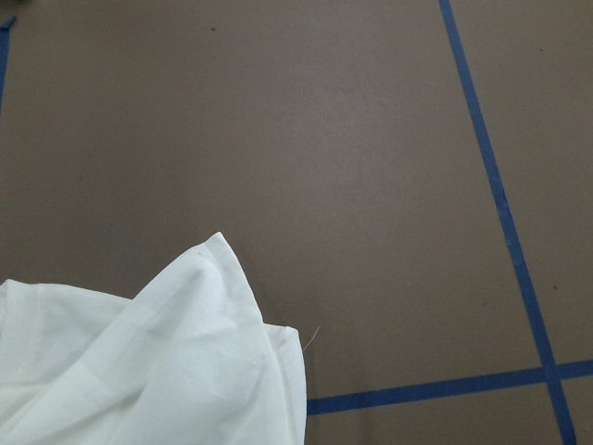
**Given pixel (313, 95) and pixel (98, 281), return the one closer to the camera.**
That's pixel (98, 281).

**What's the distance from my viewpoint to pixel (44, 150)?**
Its depth is about 0.344 m.

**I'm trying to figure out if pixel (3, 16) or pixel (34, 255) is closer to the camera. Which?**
Pixel (34, 255) is in front.

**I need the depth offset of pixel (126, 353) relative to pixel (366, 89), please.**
Roughly -0.072 m.

